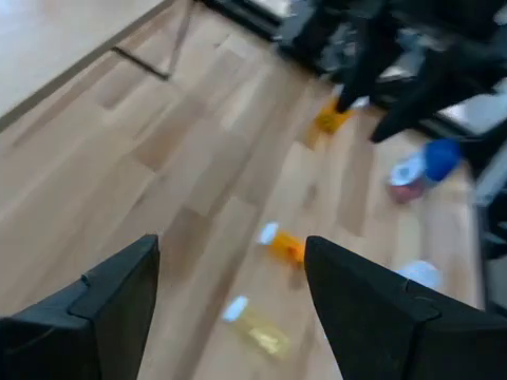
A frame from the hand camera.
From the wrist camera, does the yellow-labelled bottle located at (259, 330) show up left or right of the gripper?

right

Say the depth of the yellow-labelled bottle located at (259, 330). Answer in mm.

341 mm

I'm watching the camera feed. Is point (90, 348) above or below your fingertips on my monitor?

below

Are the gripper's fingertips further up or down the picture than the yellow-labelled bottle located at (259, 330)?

up

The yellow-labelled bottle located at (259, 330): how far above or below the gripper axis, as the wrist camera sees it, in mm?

down 191 mm

